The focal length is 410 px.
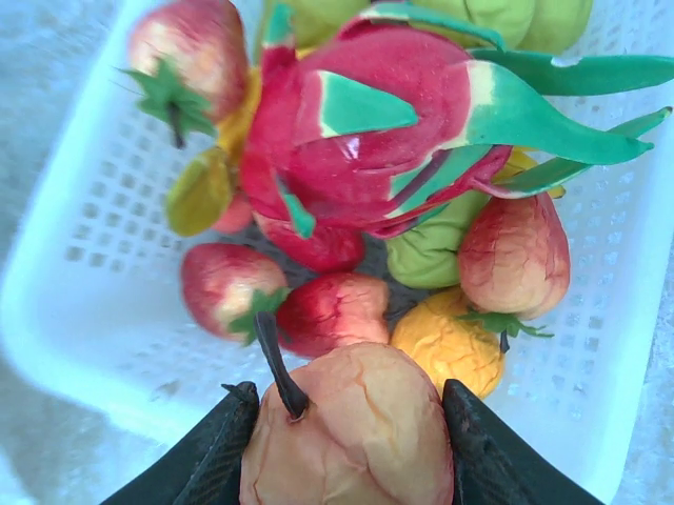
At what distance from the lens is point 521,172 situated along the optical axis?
209mm

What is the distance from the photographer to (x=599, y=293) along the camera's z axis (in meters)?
0.18

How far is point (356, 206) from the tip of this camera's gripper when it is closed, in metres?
0.09

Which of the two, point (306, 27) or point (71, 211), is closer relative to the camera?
point (71, 211)

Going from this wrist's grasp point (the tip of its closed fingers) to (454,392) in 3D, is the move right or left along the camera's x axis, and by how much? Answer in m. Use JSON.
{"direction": "right", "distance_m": 0.021}

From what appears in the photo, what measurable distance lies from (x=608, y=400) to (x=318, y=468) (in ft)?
0.50

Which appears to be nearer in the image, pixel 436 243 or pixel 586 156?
pixel 586 156

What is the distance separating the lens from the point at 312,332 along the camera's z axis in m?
0.23

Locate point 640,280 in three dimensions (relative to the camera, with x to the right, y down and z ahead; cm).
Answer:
(13.0, 1.2, 17.6)

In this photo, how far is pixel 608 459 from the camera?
0.16m

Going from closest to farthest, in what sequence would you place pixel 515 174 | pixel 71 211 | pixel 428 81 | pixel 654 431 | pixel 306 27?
pixel 428 81
pixel 71 211
pixel 515 174
pixel 306 27
pixel 654 431

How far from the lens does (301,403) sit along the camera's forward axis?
7.9 cm

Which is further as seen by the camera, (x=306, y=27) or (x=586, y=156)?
(x=306, y=27)

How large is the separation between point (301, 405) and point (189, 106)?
0.14 m

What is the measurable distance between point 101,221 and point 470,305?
0.19 meters

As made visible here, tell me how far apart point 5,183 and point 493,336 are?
1.077 feet

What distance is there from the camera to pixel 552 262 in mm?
190

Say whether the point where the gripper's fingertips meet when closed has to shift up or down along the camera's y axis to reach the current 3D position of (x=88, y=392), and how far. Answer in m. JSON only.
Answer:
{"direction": "down", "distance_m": 0.021}

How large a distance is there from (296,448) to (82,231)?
16.2cm

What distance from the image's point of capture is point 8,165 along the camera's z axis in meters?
0.28

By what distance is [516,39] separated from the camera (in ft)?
0.74

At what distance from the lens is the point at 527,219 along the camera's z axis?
0.19 metres

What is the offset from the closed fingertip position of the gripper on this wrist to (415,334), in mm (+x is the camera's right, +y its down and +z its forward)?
(36, 7, 118)

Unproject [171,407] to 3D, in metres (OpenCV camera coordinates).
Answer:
(-0.067, 0.061, 0.161)

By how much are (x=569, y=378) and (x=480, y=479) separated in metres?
0.14

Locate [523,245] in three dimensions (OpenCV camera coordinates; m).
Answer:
(0.082, -0.003, 0.185)

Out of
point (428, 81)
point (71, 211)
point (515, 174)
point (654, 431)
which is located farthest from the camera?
point (654, 431)
